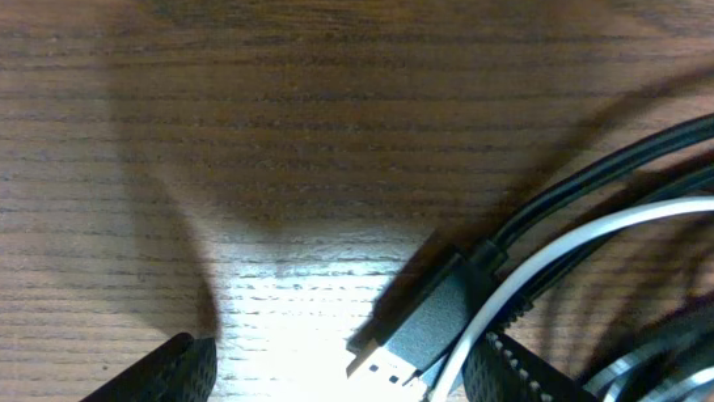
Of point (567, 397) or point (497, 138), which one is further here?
point (497, 138)

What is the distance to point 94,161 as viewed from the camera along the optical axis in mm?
82

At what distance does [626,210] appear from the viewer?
9.2 cm

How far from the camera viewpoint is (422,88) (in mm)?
82

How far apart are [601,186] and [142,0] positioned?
0.098 metres

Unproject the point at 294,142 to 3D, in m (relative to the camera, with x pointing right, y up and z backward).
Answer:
(-0.013, 0.012, -0.084)

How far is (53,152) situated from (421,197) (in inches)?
2.91

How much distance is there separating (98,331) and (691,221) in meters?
0.138

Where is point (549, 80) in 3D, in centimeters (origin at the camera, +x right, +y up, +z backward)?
(3.7, 2.3, -8.4)

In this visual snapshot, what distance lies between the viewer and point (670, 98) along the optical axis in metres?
0.087

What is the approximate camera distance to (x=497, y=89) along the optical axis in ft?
0.274

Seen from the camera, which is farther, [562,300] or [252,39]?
[562,300]

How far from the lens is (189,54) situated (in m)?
0.077

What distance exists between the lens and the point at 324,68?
8.0 cm

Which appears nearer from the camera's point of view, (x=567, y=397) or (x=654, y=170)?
(x=567, y=397)

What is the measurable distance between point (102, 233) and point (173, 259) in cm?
1.5

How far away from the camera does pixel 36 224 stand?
8.5 centimetres

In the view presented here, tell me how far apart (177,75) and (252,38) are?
0.051ft

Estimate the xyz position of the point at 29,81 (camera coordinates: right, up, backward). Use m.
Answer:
(-0.060, 0.022, -0.076)

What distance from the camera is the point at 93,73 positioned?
76mm

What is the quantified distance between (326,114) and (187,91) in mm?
26
